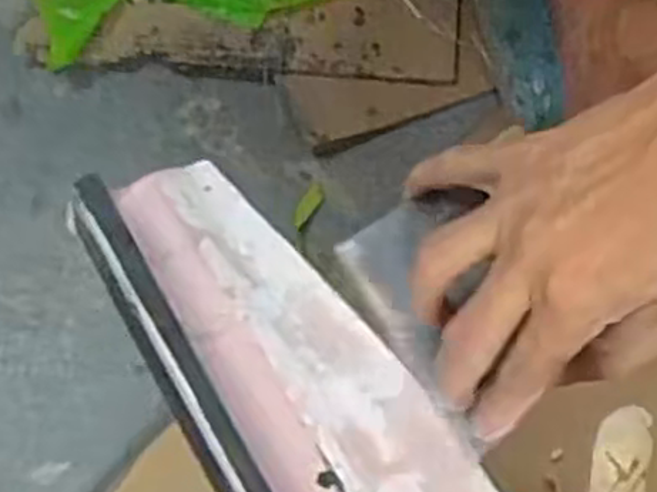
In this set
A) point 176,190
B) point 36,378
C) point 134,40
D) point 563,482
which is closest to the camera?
point 176,190

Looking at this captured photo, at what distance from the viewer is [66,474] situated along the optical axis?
616mm

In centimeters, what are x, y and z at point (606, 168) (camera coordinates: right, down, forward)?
(9.7, -2.7, 32.6)

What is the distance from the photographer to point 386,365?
407 mm

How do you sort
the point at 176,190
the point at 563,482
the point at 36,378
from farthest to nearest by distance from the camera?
the point at 36,378, the point at 563,482, the point at 176,190

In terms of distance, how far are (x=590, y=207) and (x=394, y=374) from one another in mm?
123

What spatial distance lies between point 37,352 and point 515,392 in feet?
1.287

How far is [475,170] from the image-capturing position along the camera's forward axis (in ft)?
1.199

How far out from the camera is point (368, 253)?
419mm

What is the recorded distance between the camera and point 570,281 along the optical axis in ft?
1.039

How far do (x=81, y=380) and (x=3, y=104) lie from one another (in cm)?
21.8

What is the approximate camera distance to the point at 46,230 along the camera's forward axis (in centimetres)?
67.7

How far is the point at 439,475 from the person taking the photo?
1.268 feet

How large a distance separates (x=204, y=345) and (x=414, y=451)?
93 mm

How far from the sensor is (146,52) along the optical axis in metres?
0.712

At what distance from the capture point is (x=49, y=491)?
61.1 centimetres

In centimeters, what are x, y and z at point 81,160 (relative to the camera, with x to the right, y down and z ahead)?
(-17.5, -6.2, 69.2)

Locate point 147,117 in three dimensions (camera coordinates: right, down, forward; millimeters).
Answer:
(-131, -95, 701)

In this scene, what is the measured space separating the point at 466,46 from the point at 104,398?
354 millimetres

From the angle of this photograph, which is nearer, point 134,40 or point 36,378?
point 36,378

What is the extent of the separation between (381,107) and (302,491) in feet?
1.247

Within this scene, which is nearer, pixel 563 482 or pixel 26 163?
pixel 563 482
